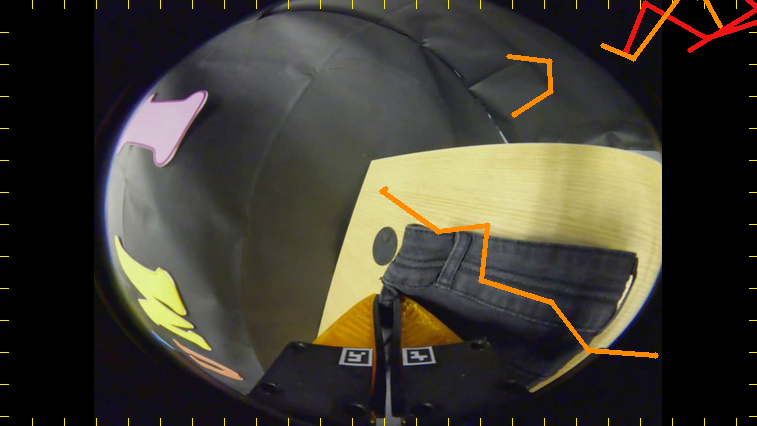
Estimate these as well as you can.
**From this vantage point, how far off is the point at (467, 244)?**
~5.2 inches

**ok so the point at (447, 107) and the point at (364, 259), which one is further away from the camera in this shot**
the point at (447, 107)

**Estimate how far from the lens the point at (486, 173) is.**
~5.7 inches

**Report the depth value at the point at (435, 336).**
~3.1 inches

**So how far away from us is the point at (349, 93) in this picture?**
~11.6 inches

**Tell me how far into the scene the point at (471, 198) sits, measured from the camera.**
~6.1 inches

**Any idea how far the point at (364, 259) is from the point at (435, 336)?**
~8.1 inches

